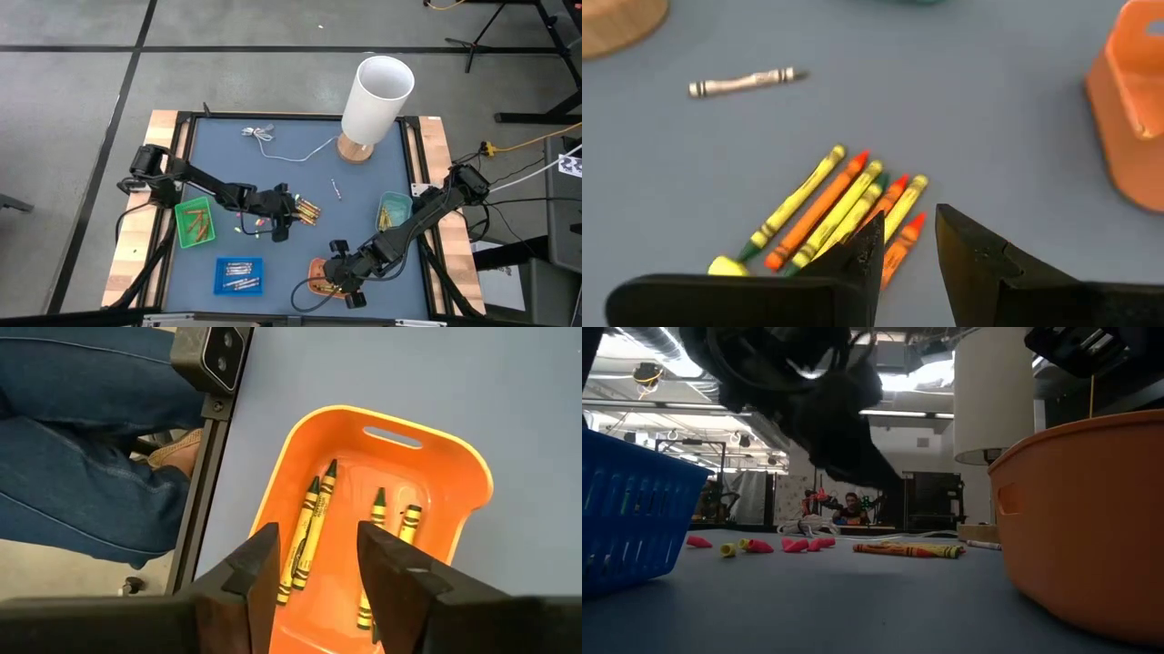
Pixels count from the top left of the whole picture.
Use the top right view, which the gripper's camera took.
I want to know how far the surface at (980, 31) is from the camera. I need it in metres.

0.286

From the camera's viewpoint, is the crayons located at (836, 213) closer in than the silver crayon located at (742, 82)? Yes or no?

yes

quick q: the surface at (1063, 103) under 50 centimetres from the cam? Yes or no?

yes

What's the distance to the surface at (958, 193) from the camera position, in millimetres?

187

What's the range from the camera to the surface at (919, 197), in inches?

7.3

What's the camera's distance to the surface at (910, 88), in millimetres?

238

